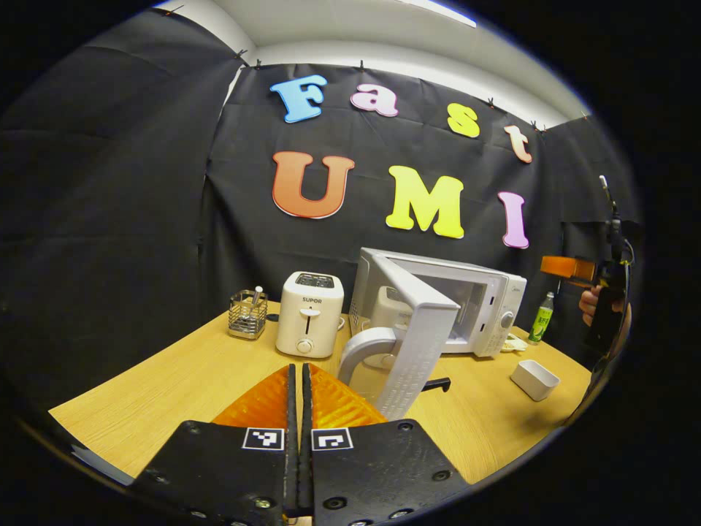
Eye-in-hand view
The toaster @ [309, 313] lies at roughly 41.1 cm from the camera.
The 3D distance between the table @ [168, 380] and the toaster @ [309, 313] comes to 28.1 cm.
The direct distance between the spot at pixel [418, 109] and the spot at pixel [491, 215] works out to 62.5 cm.
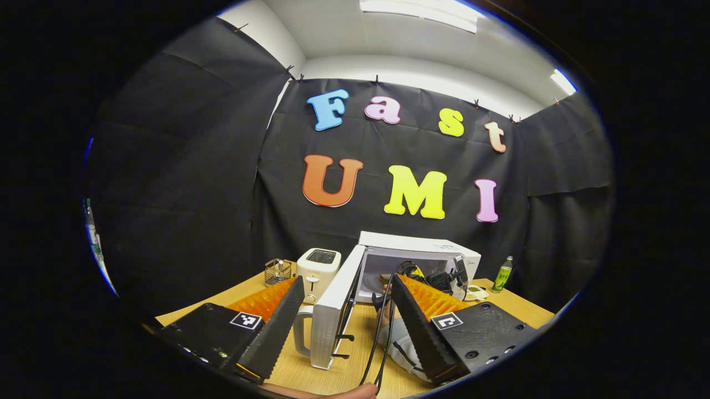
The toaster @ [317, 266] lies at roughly 46.1 cm from the camera.
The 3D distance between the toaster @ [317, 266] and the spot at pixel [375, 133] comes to 84.1 cm.
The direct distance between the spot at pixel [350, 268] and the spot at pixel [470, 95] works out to 157.3 cm.
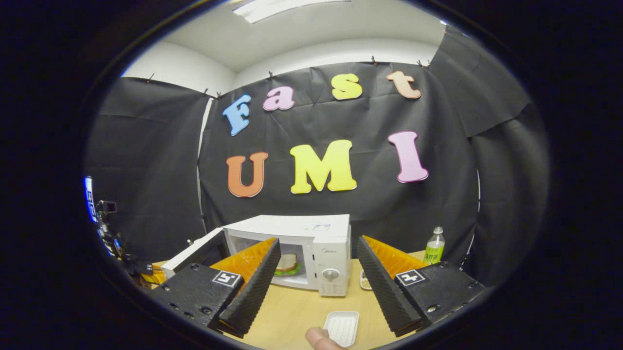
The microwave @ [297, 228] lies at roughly 47.0 cm from the camera.
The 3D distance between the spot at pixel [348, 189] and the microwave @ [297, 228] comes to 39.0 cm.
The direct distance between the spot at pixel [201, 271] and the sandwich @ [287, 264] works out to 51.0 cm.
